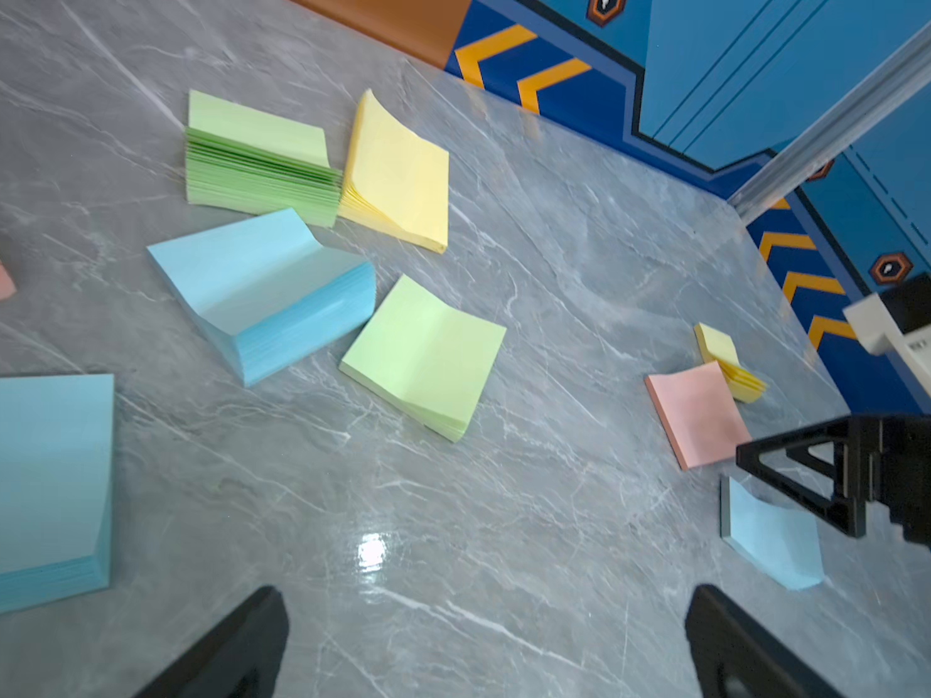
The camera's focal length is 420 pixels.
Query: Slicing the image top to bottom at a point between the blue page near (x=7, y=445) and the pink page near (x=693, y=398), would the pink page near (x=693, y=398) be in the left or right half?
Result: Right.
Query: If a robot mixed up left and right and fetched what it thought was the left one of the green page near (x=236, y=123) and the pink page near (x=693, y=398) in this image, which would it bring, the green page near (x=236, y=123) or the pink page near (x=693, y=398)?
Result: The pink page.
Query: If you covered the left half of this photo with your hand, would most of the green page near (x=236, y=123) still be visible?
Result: No.
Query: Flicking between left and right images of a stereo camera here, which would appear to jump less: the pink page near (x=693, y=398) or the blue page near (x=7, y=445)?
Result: The pink page.
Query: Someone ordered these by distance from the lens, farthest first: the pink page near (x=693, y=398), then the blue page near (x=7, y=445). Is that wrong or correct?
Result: Correct.
